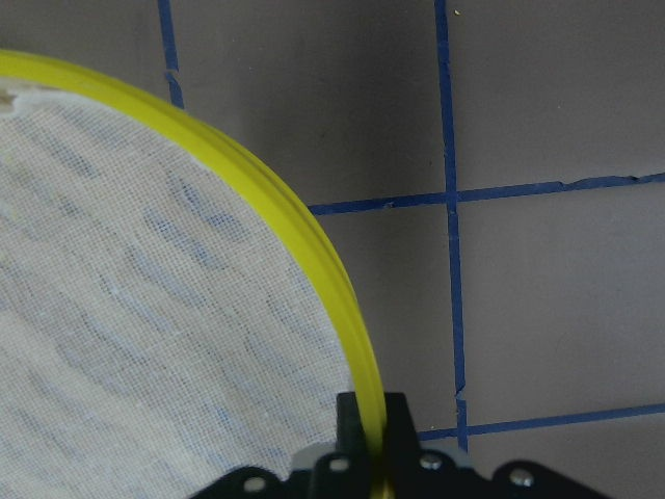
Operator: How far back from the lens is point [269, 272]?
(A) 301mm (B) 158mm (C) 82mm (D) 577mm
Robot: B
Operator: If I'm looking through this camera, how far away is point [510, 176]?
(A) 234mm (B) 444mm
Robot: B
Operator: 200mm — is point [407, 419] closer than that to the camera?
(A) No (B) Yes
Robot: B
Operator: What's the spatial distance between point [248, 191] and point [559, 74]?
(A) 404mm (B) 634mm
Robot: A
Operator: Which one is less deep in the scene, point [577, 243] or point [250, 438]?
(A) point [577, 243] (B) point [250, 438]
Robot: B
Operator: Compute the depth of point [248, 191] in camera coordinates.
(A) 224mm (B) 124mm
Robot: B
Operator: How far away from the viewer does point [559, 74] sit?
(A) 846mm (B) 1666mm (C) 429mm
Robot: C
